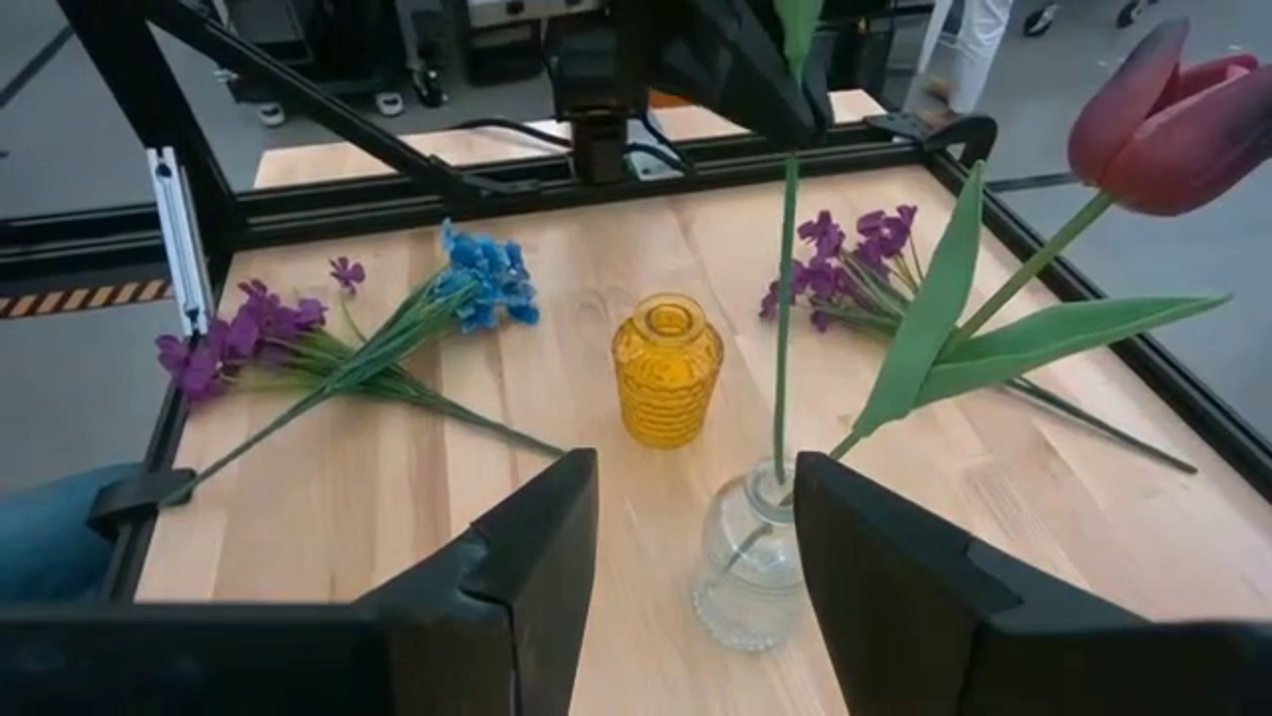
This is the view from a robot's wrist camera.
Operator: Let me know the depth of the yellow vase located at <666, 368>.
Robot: 15.6 in
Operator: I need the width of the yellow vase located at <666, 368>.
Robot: 2.7 in
